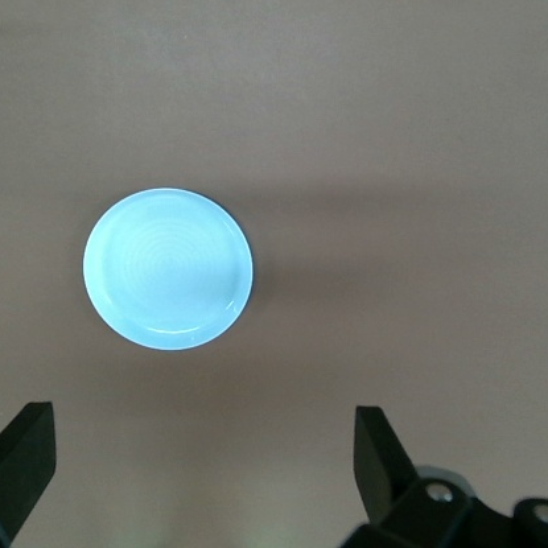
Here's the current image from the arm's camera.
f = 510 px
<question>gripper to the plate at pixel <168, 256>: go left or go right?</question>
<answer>left</answer>
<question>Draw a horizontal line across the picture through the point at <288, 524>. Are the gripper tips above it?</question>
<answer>yes</answer>
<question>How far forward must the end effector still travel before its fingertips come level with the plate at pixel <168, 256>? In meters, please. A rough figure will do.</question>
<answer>0.41</answer>
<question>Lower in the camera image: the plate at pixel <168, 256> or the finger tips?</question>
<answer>the finger tips</answer>
